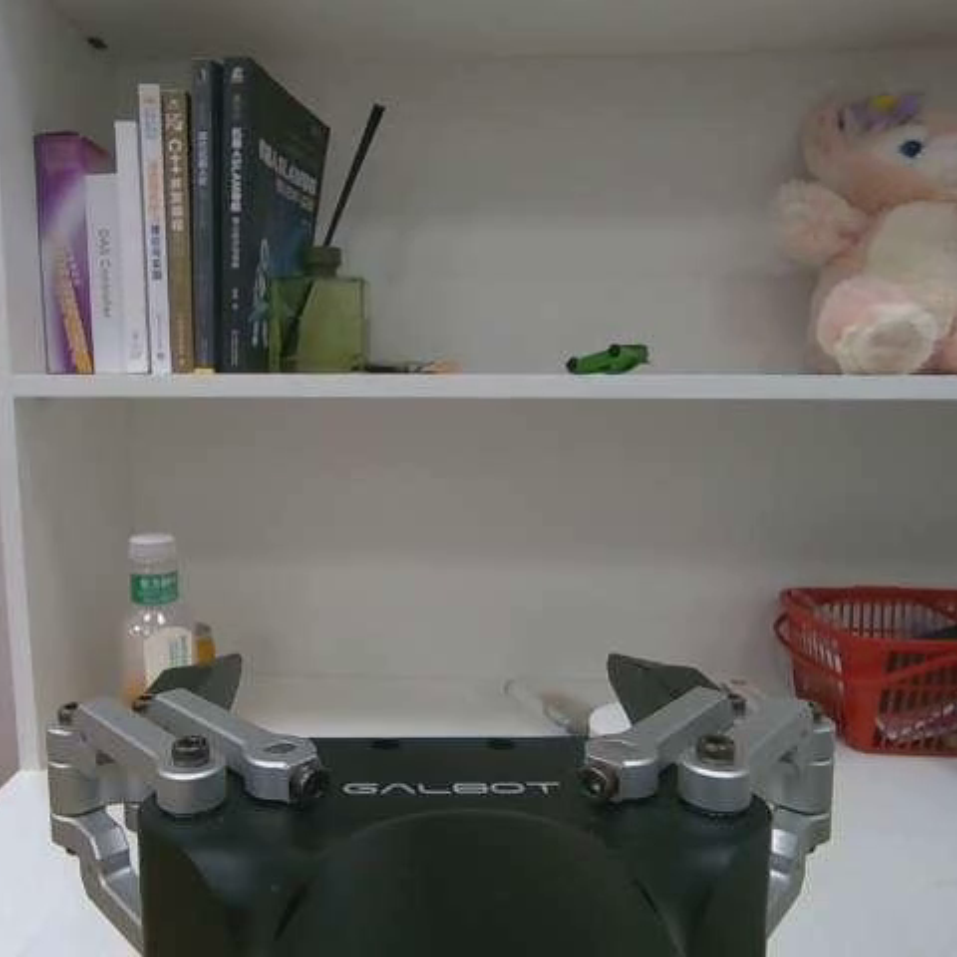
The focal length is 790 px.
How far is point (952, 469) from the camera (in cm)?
84.4
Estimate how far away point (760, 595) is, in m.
0.87
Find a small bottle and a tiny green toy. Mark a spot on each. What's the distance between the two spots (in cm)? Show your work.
Small bottle: at (158, 623), depth: about 68.8 cm
Tiny green toy: at (619, 357), depth: about 73.4 cm
Offset across the image: about 48.2 cm
Depth offset = 73.4 - 68.8 = 4.6 cm
Total distance = sqrt(offset across the image^2 + depth offset^2) = sqrt(48.2^2 + 4.6^2) = 48.4 cm
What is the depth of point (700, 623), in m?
0.88
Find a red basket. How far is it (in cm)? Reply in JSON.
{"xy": [904, 692], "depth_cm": 70.3}
